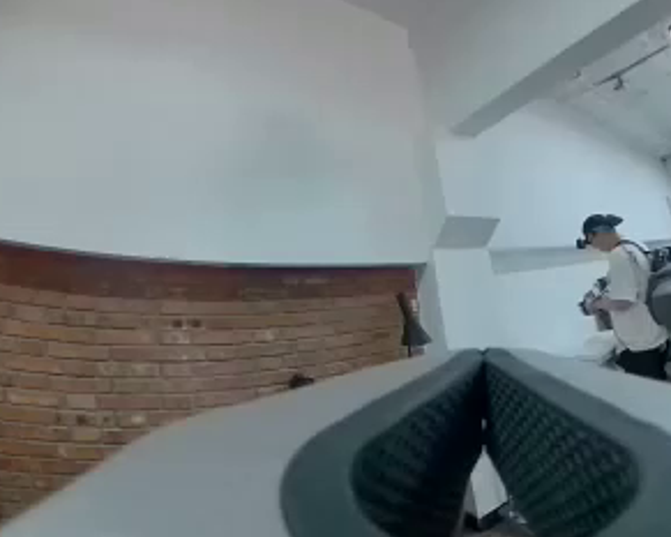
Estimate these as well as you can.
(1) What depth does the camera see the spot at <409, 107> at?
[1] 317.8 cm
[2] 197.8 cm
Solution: 2
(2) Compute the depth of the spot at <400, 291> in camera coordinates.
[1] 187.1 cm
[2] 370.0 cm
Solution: 1
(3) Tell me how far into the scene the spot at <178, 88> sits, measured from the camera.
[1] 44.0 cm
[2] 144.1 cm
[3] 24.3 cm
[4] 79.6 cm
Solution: 2
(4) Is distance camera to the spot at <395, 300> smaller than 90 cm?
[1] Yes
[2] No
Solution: 2
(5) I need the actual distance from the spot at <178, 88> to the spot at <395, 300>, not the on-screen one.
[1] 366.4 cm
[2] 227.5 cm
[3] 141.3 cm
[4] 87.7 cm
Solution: 3
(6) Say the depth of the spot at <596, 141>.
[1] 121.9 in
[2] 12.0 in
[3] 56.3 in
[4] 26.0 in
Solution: 1
